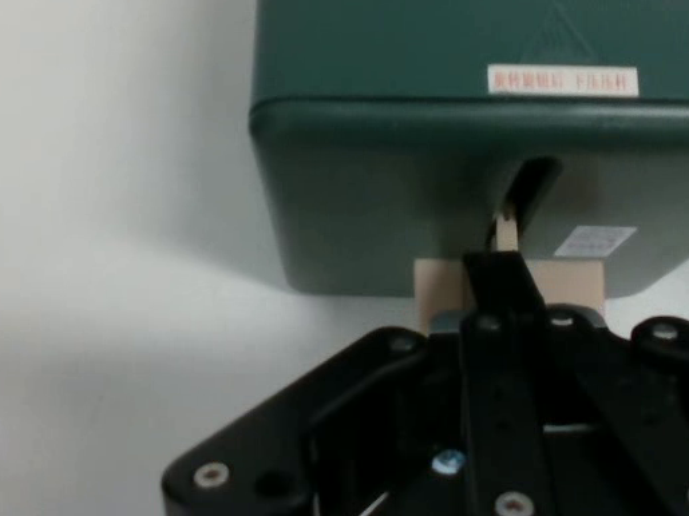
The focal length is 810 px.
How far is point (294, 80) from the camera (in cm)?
16.7
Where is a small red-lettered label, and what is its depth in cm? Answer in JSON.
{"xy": [506, 79], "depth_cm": 16.7}
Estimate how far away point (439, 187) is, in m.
0.19
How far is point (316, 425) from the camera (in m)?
0.12
